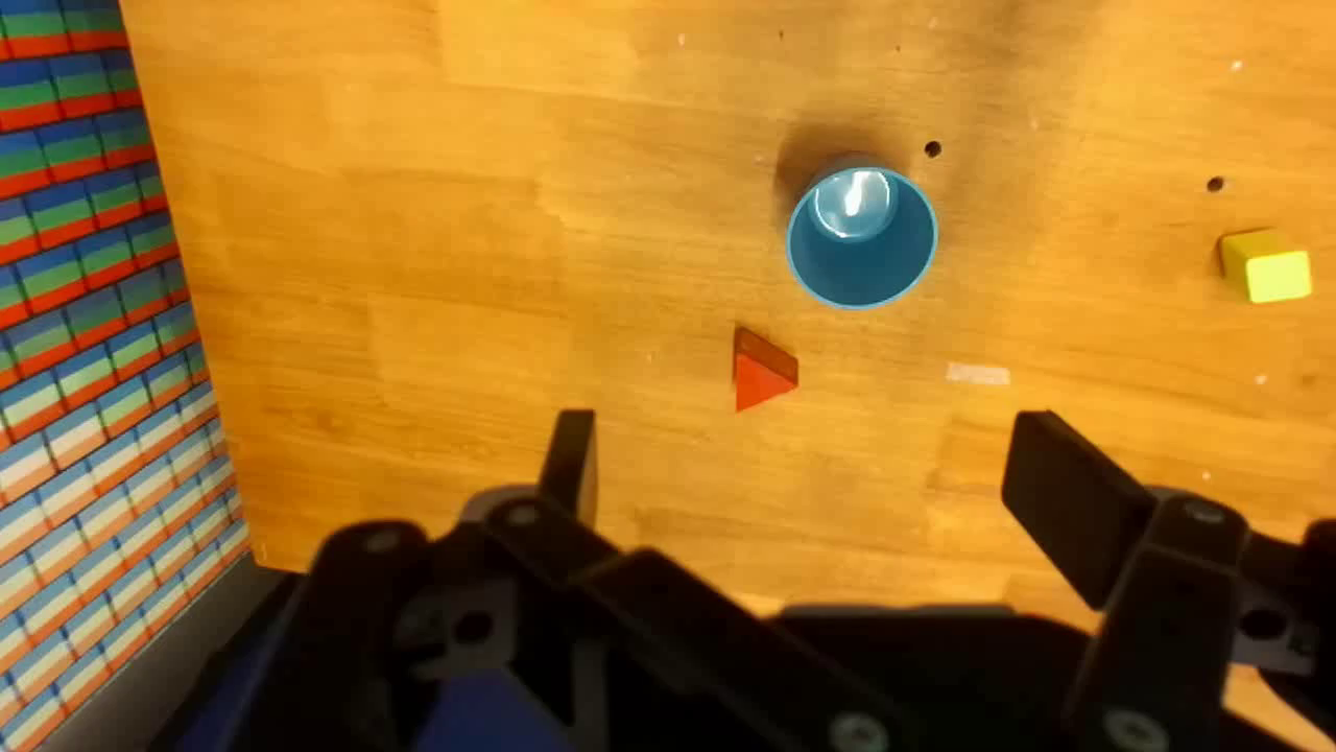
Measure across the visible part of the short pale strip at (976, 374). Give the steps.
Physical span ≈ 4.2 cm
Edge pixels: (946, 372), (1009, 377)
Span in the image = √((1009 − 946)² + (377 − 372)²) = 63 px
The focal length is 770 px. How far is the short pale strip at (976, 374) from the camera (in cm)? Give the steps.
Depth = focal length × physical span / span in the image = 770 × 4.2 / 63 = 51.3 cm
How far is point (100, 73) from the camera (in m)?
0.559
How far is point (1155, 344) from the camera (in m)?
0.492
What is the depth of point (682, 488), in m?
0.605
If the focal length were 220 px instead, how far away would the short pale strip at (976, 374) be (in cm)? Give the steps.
Depth = focal length × physical span / span in the image = 220 × 4.2 / 63 = 14.7 cm
